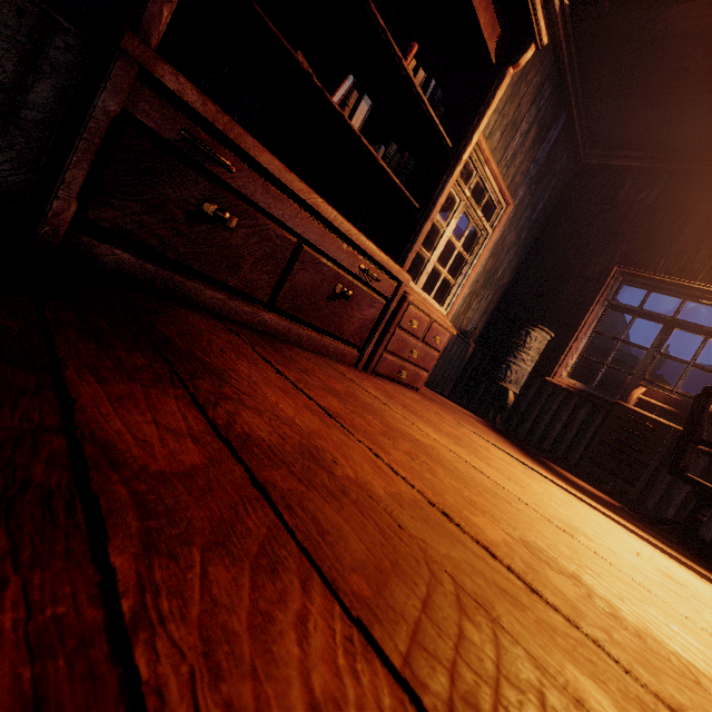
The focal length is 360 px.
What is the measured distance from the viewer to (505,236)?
4621 millimetres

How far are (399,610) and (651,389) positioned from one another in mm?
4626

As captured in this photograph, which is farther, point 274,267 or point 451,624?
point 274,267

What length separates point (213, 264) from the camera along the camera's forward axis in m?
1.71

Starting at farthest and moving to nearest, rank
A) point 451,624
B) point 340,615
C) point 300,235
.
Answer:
1. point 300,235
2. point 451,624
3. point 340,615

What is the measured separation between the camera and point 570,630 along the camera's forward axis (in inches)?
24.5

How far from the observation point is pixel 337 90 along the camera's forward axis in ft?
6.98

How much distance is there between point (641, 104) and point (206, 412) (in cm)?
560

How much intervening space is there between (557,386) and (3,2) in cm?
529

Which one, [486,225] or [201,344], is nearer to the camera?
[201,344]

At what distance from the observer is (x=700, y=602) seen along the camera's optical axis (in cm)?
128

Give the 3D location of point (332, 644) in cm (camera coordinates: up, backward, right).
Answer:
(-29, -35, -2)

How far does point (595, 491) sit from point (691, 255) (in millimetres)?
3033

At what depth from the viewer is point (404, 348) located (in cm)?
298

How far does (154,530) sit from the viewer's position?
1.23 feet

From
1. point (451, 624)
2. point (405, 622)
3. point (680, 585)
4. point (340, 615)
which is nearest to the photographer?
point (340, 615)

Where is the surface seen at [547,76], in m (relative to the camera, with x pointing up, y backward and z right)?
(3.00, -3.82, 2.06)

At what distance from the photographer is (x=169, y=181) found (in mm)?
1460

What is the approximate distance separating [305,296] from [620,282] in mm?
4249

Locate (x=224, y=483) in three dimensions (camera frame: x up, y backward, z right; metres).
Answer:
(-0.18, -0.51, -0.19)

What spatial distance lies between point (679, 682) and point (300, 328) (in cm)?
200

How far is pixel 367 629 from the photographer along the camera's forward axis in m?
0.40

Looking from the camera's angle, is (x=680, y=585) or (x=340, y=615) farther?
(x=680, y=585)
